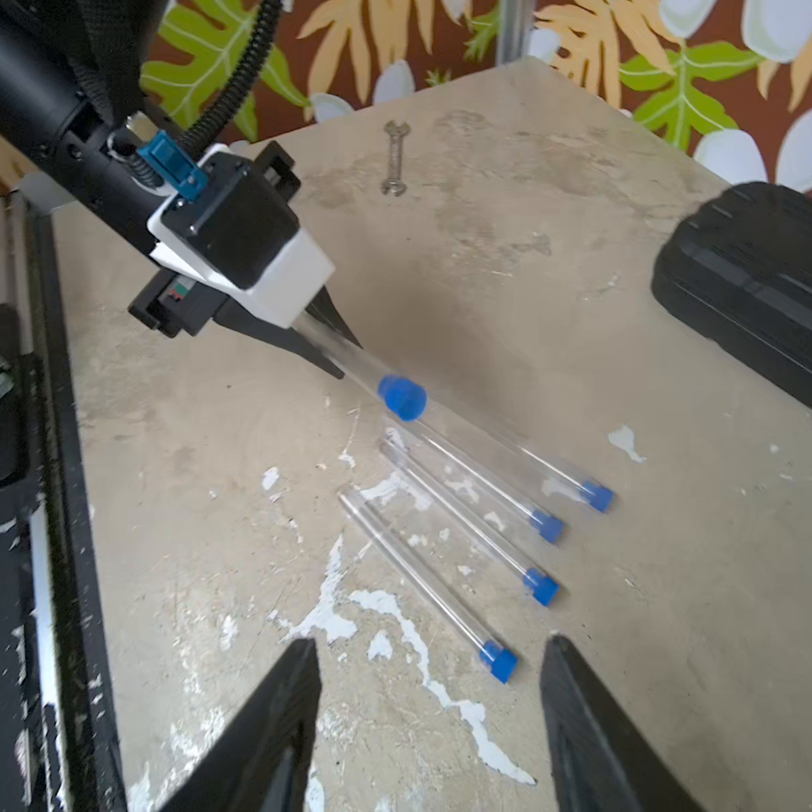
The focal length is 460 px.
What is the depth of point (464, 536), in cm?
31.9
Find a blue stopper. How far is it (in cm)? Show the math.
Location: (400, 393)
Opposite edges: (381, 378), (423, 413)
Size in the image = √((423 − 381)² + (413 − 378)²) = 55 px
Actual size ≈ 2.4 cm
Distance = focal length × actual size ÷ size in the image = 460 × 2.4 ÷ 55 = 20.1 cm
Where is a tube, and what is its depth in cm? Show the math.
Location: (495, 655)
Opposite edges: (338, 491), (511, 673)
Size in the image = √((511 − 338)² + (673 − 491)²) = 251 px
Actual size ≈ 16.0 cm
Distance = focal length × actual size ÷ size in the image = 460 × 16.0 ÷ 251 = 29.3 cm
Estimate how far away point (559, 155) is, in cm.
56.3
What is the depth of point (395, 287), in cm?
45.2
